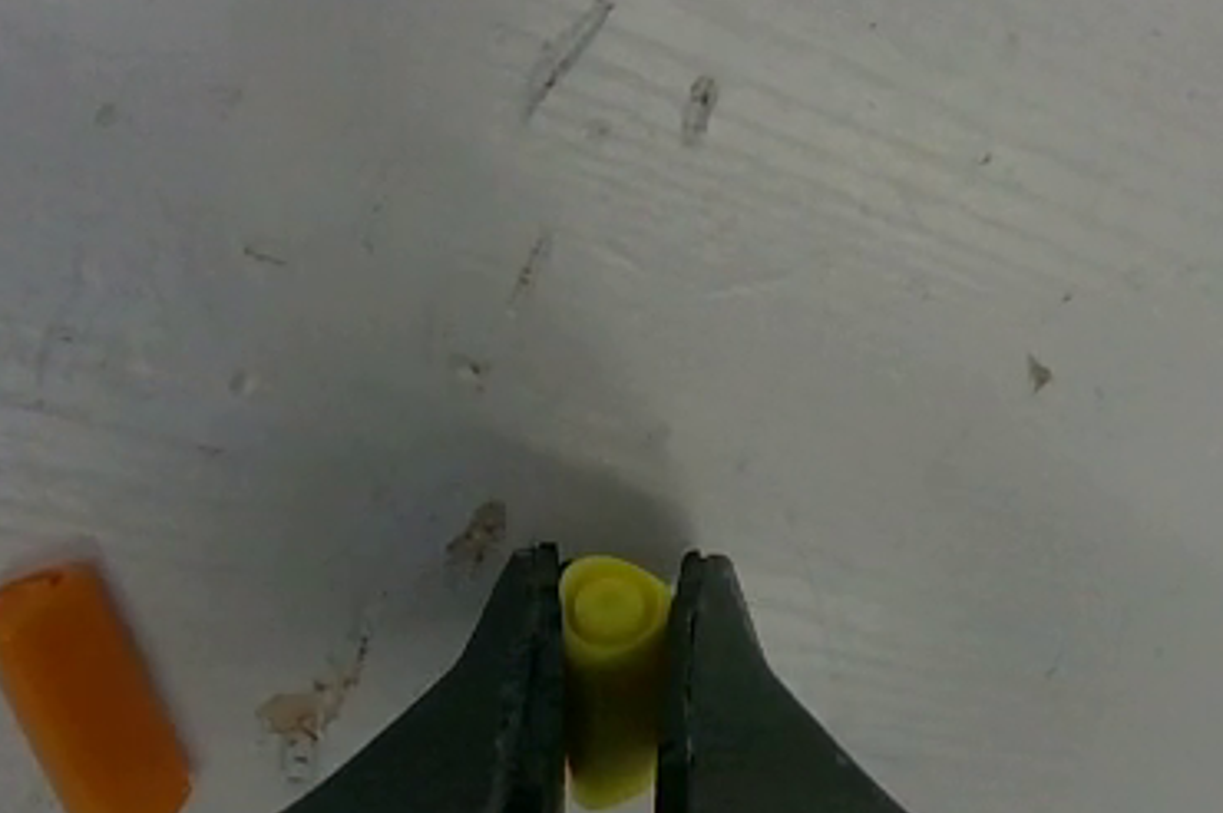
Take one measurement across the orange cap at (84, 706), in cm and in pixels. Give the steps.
Physical size ≈ 1.4 cm
Edge pixels: (25, 736), (146, 676)
Size in the image = √((146 − 25)² + (736 − 676)²) = 135 px
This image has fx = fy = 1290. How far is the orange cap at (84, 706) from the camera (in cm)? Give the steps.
Depth = focal length × physical size / size in the image = 1290 × 1.4 / 135 = 13.4 cm
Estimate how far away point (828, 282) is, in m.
0.15
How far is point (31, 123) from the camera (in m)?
0.12
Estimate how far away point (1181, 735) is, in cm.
18.2
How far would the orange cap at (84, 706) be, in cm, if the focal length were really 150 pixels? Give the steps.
Depth = focal length × physical size / size in the image = 150 × 1.4 / 135 = 1.6 cm
